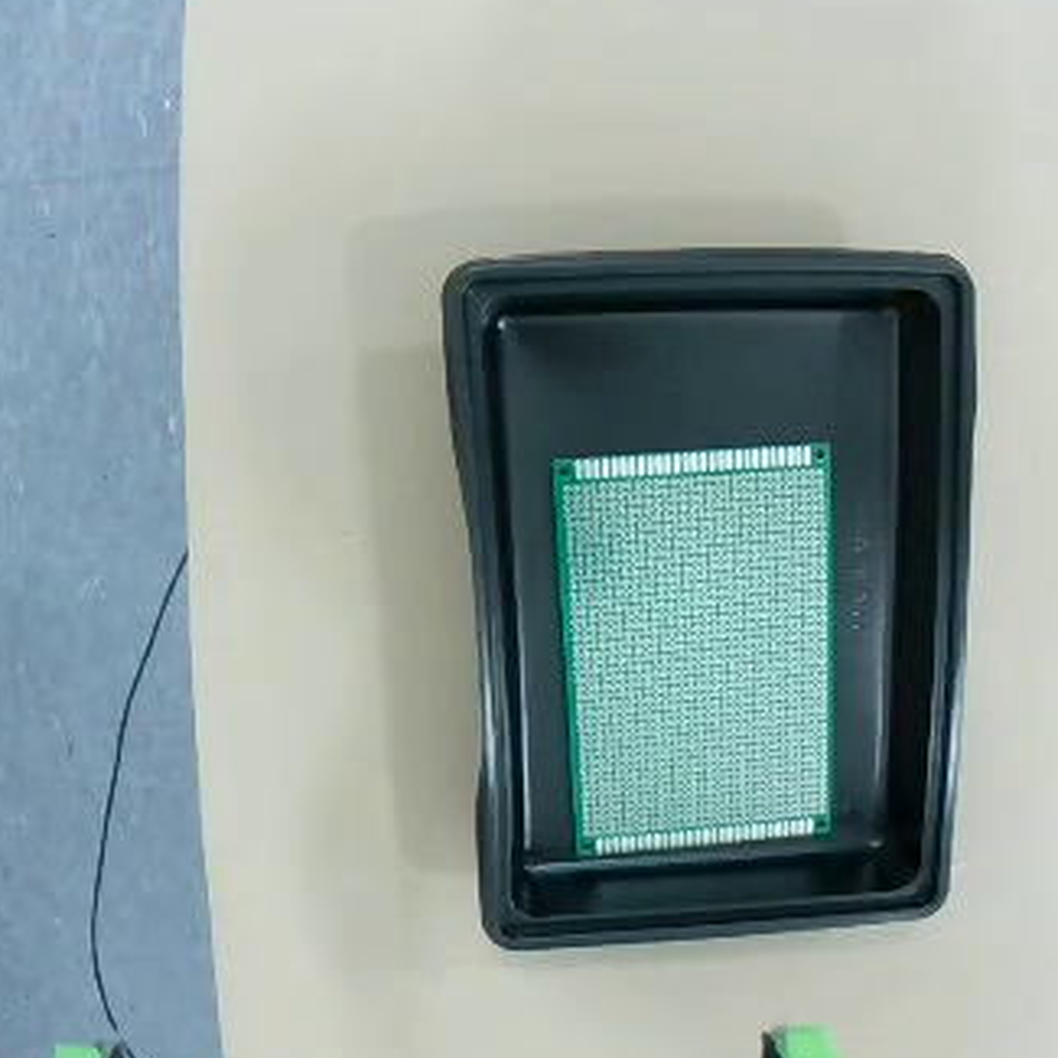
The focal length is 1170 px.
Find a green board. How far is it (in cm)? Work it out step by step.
Pixel: (698, 646)
Opposite edges: (567, 658), (831, 643)
Span in the image = sqrt((831 - 567)**2 + (658 - 643)**2) = 264 px
Physical span ~ 7.8 cm
Depth = focal length * physical span / span in the image = 1170 * 7.8 / 264 = 34.6 cm
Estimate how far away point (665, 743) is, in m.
0.342
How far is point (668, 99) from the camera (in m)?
0.292
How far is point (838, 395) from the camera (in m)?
0.309
